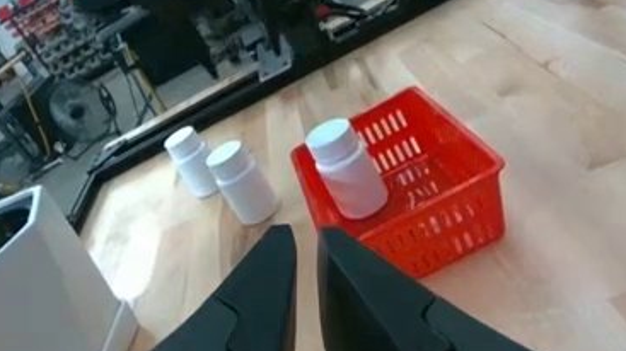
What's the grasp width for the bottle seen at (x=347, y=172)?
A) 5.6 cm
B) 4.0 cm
B
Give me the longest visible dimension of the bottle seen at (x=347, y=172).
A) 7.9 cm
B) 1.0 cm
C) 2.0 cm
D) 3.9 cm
A
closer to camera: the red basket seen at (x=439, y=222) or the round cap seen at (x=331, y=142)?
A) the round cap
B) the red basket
B
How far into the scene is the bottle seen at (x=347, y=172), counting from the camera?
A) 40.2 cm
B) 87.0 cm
A
